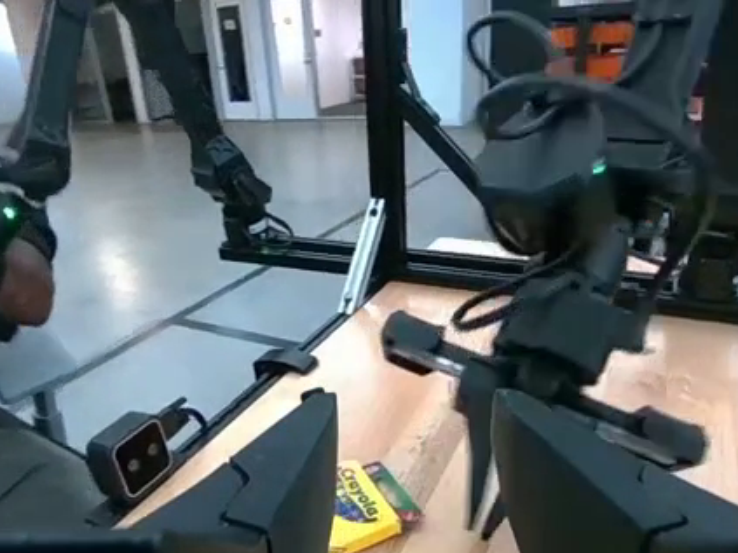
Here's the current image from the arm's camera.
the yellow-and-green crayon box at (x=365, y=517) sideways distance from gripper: left by 0.6 cm
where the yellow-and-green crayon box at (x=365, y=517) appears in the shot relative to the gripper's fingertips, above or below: below
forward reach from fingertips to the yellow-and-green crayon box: 19.4 cm
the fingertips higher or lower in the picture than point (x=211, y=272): lower
